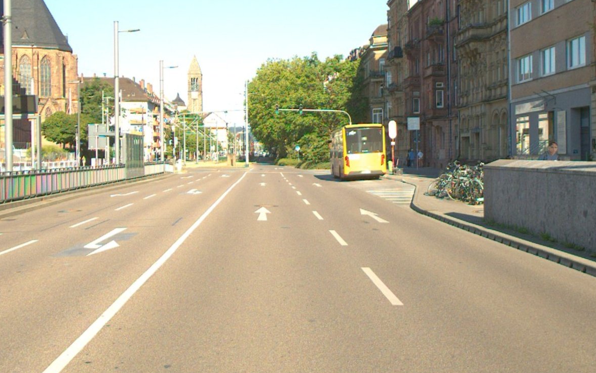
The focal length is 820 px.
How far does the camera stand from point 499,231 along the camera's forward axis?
653 inches

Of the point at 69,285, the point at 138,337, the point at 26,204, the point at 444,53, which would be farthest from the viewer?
the point at 444,53

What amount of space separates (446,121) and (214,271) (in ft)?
202

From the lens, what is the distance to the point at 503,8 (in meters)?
55.5

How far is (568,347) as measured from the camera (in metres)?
7.00

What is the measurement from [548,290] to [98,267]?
6.29 m

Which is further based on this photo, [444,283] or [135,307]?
[444,283]

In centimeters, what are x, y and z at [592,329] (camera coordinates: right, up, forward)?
(273, -126, 767)

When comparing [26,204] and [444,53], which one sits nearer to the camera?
[26,204]

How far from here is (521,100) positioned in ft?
168

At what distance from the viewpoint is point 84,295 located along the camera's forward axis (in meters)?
9.50

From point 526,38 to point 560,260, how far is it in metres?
39.7

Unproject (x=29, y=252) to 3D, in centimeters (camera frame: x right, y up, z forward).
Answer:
(-465, -110, 1418)

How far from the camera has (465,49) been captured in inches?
2339

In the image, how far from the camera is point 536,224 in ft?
50.8

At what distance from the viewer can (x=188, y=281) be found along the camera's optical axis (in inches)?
408

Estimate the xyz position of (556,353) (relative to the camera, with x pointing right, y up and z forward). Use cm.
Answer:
(211, -130, 676)

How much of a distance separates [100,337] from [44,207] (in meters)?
21.9

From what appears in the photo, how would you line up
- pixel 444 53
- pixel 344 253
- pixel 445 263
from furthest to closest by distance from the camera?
pixel 444 53 → pixel 344 253 → pixel 445 263

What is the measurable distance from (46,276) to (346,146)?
1516 inches

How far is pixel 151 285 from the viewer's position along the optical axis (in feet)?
32.7

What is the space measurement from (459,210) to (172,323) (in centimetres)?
1566
